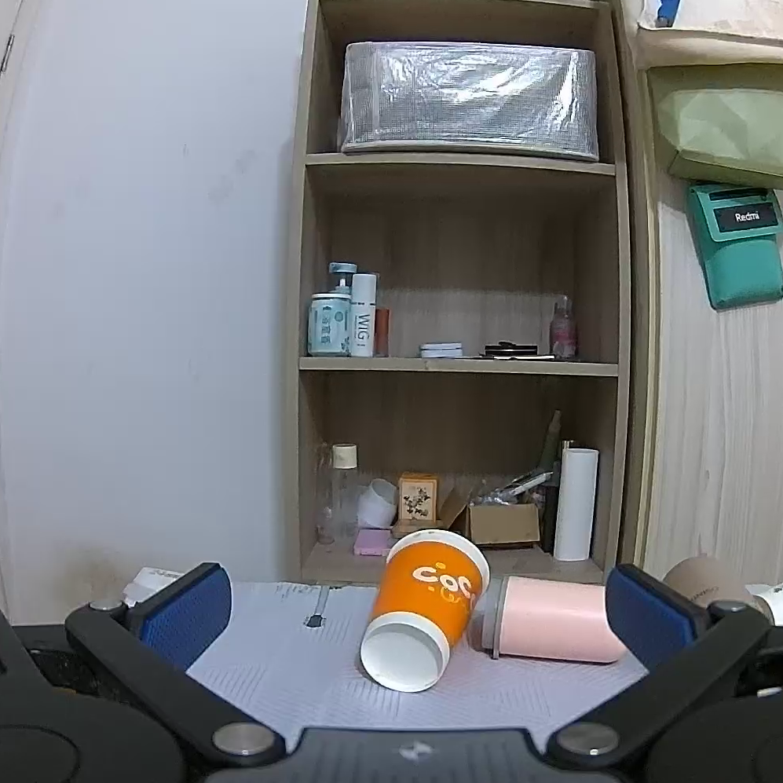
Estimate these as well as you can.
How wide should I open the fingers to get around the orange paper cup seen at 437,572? About 2.8 inches.
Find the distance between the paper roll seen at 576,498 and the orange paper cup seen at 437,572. About 20.6 inches.
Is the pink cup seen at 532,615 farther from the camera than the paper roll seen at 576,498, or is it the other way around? The paper roll.
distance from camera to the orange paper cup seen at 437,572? About 17.4 inches.
